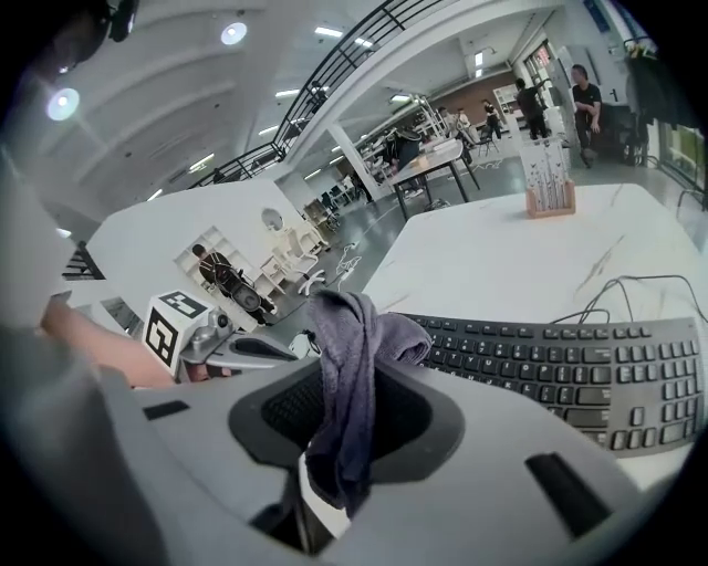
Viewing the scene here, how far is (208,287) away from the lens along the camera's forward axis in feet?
8.060

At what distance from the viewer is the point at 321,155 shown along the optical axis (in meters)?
5.727

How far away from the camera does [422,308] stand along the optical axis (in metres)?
0.263

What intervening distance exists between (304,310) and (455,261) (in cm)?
211.5

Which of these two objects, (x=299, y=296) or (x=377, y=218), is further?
(x=377, y=218)

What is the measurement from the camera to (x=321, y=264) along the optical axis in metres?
3.123

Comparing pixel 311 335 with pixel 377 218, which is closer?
pixel 311 335

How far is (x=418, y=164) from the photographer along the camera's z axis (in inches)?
51.03

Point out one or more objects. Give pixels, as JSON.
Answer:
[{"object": "cloth", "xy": [344, 381]}, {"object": "keyboard", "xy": [552, 364]}]

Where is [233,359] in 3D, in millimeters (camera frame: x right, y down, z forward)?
(-132, 93, 153)

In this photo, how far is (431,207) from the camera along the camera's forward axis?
1835 mm

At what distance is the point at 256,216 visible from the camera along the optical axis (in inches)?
127.79

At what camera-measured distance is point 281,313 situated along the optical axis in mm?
2534

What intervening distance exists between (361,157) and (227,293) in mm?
4364

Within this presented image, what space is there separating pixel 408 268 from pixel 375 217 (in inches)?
130.58

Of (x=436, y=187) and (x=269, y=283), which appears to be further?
(x=269, y=283)

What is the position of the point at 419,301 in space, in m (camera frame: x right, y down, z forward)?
(0.119, 0.042, 0.277)

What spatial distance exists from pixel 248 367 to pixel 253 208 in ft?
13.204
